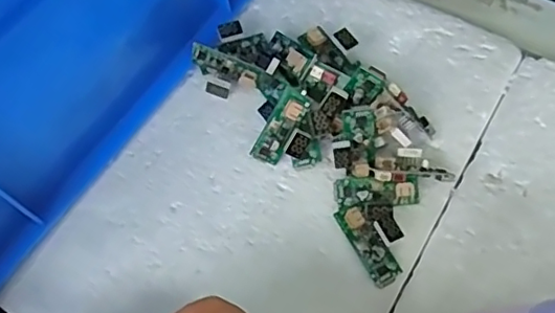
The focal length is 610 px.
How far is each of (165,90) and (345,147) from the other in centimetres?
10.5

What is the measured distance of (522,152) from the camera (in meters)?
0.30

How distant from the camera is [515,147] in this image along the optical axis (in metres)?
0.30

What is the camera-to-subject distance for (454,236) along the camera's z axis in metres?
0.28

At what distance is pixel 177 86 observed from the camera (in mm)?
323

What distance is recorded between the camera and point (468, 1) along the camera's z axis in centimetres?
35.7

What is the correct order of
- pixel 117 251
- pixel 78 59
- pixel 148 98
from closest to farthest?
pixel 78 59
pixel 117 251
pixel 148 98

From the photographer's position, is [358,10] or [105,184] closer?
[105,184]

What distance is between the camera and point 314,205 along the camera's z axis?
291 millimetres

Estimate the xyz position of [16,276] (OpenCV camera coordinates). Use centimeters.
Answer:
(-12.2, 5.6, 28.3)

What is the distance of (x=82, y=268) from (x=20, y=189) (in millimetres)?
46

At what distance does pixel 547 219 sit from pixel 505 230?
2.1 centimetres

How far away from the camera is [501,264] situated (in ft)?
0.91

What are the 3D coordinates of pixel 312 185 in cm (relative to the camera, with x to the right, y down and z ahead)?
(1.7, 1.4, 29.7)

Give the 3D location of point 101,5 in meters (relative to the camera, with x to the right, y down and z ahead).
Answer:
(-0.073, -0.062, 0.251)

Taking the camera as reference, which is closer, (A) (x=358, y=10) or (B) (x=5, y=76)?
(B) (x=5, y=76)

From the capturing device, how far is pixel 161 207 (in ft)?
0.97

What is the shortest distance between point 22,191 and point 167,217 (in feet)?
0.22

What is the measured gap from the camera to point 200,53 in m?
0.31

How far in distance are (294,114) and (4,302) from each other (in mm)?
159

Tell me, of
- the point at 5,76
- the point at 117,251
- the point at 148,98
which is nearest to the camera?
the point at 5,76

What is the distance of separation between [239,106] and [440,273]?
12.9 centimetres
